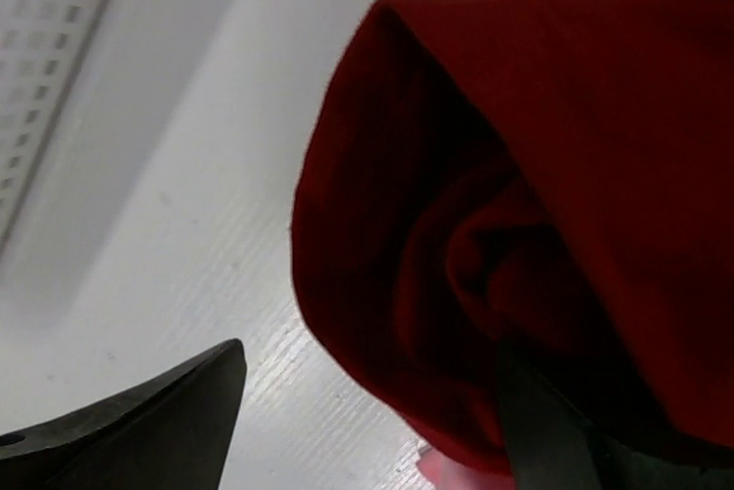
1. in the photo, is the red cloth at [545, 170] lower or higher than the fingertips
In the photo, the red cloth at [545, 170] appears higher than the fingertips.
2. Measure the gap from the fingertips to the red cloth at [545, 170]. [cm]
7.5 cm in a straight line.
